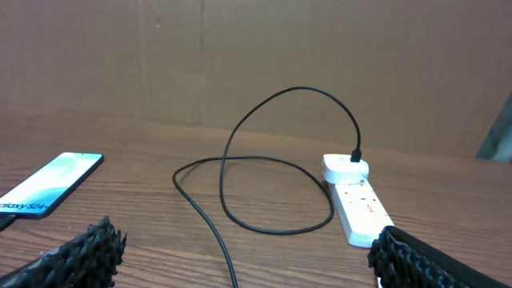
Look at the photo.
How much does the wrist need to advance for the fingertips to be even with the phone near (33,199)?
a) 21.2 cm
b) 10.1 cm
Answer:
a) 21.2 cm
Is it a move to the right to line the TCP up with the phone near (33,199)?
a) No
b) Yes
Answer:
a) No
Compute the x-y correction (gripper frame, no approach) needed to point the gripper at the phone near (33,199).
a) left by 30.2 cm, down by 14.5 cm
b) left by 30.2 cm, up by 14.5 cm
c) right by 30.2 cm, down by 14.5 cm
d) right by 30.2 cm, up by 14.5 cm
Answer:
a) left by 30.2 cm, down by 14.5 cm
